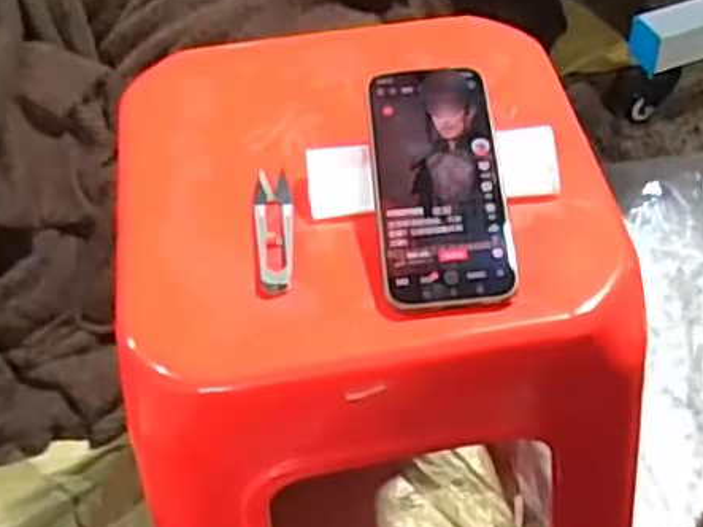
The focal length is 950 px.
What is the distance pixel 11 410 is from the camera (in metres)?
1.056

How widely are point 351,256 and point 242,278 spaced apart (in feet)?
0.211

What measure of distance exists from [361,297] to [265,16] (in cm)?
59.1

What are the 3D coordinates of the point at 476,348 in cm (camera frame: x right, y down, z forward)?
(7.2, 4.8, 53.5)

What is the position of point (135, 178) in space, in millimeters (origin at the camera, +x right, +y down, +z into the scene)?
(-133, -53, 615)

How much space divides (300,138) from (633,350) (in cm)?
25.4

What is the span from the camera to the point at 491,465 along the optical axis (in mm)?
1000

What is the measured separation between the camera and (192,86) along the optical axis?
0.659 meters

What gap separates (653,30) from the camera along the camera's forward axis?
4.152 ft

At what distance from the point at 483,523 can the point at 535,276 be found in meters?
0.492

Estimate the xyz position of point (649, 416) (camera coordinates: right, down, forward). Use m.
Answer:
(0.335, 0.171, 1.039)

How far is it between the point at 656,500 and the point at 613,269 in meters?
0.520

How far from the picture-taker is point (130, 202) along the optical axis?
23.84 inches

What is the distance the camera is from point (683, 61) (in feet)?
4.238

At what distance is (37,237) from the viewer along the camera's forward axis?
3.503 ft

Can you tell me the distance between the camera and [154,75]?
67.5cm

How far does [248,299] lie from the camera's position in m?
0.547
